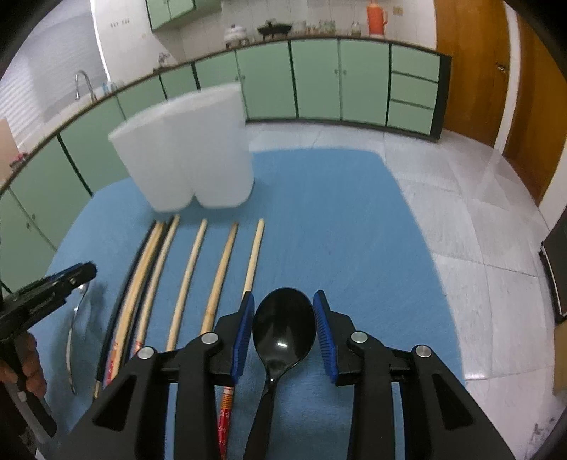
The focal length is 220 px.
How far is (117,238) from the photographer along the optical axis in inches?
9.39

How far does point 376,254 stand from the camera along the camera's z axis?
0.582 ft

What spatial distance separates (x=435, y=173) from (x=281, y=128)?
124.7 centimetres

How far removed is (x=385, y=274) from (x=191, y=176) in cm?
20.9

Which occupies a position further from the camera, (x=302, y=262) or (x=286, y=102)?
(x=286, y=102)

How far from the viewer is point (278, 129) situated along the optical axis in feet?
5.396

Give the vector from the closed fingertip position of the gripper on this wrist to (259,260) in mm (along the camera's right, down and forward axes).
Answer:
(-22, -19, 60)

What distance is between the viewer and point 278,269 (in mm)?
181

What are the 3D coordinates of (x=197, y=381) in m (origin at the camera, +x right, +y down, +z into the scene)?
(-0.026, 0.043, 0.053)

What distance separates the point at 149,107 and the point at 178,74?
47.1 centimetres

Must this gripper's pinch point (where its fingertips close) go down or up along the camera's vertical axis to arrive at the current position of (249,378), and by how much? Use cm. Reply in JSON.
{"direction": "down", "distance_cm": 5.7}

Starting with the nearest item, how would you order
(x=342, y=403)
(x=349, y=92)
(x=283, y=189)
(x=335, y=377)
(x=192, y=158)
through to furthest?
1. (x=335, y=377)
2. (x=342, y=403)
3. (x=192, y=158)
4. (x=283, y=189)
5. (x=349, y=92)

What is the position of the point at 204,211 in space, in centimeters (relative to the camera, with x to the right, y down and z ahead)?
(-9.3, -3.5, 24.3)

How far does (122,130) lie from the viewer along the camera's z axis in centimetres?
17.2

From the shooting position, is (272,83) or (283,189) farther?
(272,83)

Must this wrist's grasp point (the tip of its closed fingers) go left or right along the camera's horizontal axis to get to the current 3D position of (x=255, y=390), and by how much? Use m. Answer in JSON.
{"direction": "left", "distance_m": 0.020}

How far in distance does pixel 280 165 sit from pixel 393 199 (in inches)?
6.10

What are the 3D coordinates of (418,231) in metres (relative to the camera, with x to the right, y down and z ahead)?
(0.135, -0.010, 0.189)

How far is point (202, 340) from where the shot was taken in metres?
0.074

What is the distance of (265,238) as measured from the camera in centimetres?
20.5

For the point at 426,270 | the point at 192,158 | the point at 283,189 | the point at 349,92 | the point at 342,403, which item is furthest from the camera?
the point at 349,92

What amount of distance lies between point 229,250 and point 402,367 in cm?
17.0

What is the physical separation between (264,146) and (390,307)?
59.51 inches

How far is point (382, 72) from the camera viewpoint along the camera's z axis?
3.582ft

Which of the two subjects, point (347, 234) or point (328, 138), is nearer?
point (347, 234)

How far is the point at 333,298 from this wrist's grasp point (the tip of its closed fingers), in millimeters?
47

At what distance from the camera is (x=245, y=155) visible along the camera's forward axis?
19.8cm
